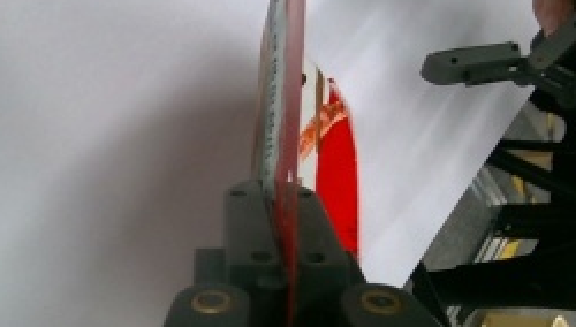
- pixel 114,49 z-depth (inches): 8.4
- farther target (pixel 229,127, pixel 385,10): pixel 385,10
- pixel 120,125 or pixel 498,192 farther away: pixel 498,192
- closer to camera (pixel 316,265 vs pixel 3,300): pixel 316,265
